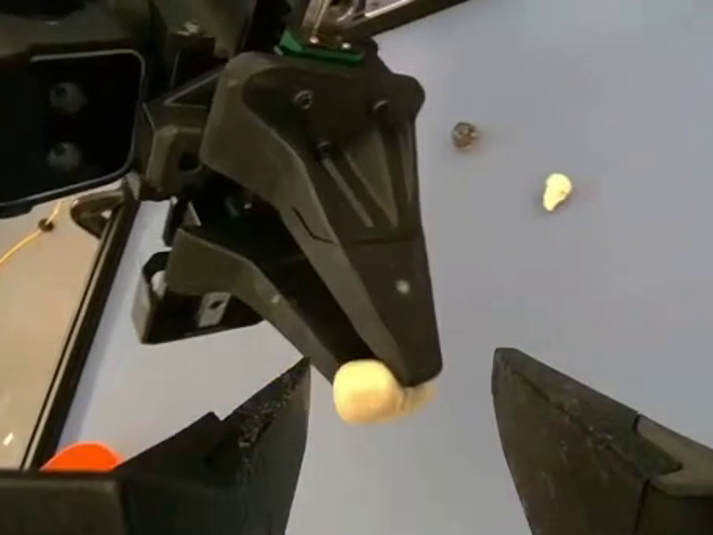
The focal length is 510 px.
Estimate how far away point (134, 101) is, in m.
0.144
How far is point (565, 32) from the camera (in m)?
0.399
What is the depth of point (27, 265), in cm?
255.7
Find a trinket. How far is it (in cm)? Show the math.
Pixel: (372, 391)
Edges: (332, 391), (432, 391)
Size in the image = 432 - 332 = 100 px
Physical size ≈ 2.5 cm
Distance from the camera = focal length × physical size / size in the image = 510 × 2.5 / 100 = 12.8 cm
